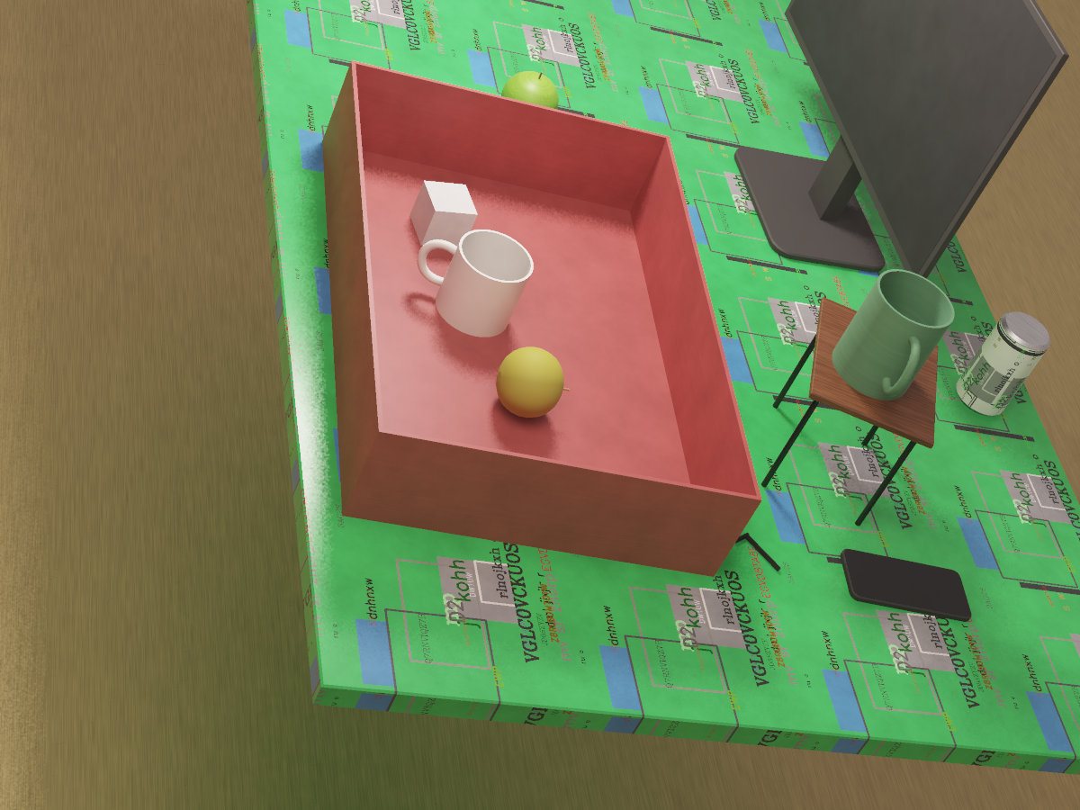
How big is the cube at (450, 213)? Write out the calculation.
Physical size ≈ 8.1 cm
Edge pixels: (410, 212), (477, 214)
Apparent size = √((477 − 410)² + (214 − 212)²) = 67 px
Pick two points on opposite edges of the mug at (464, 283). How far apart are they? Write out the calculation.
Physical size ≈ 11.4 cm
Edge pixels: (447, 321), (490, 230)
Apparent size = √((490 − 447)² + (321 − 230)²) = 101 px
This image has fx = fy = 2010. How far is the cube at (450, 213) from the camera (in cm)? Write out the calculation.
Depth = focal length × physical size / apparent size = 2010 × 8.1 / 67 = 243.0 cm
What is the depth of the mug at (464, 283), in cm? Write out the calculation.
Depth = focal length × physical size / apparent size = 2010 × 11.4 / 101 = 226.9 cm
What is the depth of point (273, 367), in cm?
312.5
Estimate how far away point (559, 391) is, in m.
2.11
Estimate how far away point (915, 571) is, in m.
2.19
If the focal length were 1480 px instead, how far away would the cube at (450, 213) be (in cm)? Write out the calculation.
Depth = focal length × physical size / apparent size = 1480 × 8.1 / 67 = 178.9 cm
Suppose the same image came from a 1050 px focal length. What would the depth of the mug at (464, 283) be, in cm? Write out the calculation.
Depth = focal length × physical size / apparent size = 1050 × 11.4 / 101 = 118.5 cm
